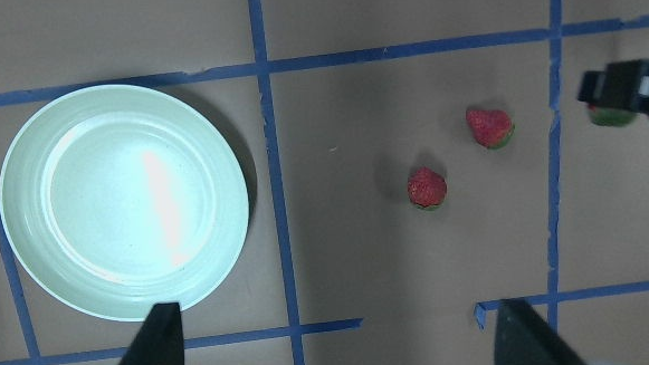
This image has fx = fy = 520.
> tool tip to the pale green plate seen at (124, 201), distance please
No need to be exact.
The distance from the fingertips to the pale green plate seen at (124, 201) is 32 cm.
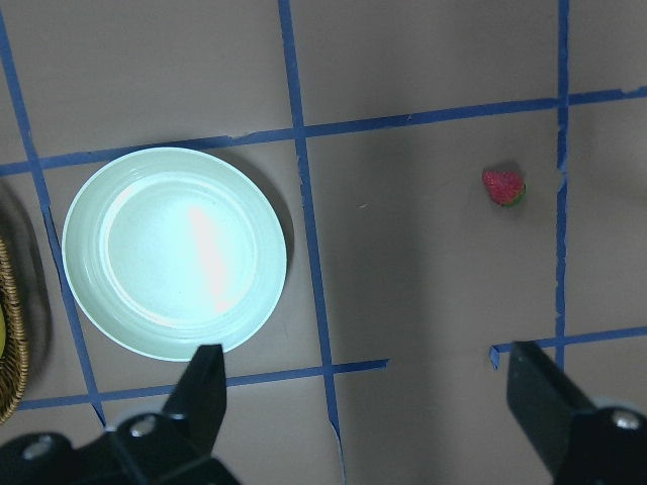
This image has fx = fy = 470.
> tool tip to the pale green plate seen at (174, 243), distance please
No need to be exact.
The distance from the fingertips to the pale green plate seen at (174, 243) is 32 cm.
